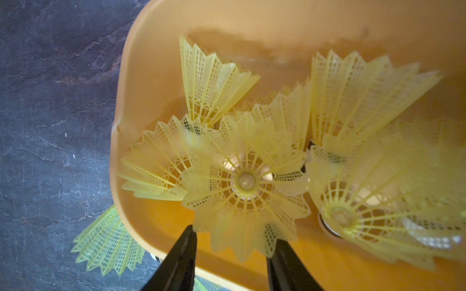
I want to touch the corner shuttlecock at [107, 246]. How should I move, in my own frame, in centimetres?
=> 11.0 left / 5.5 down / 2.8 forward
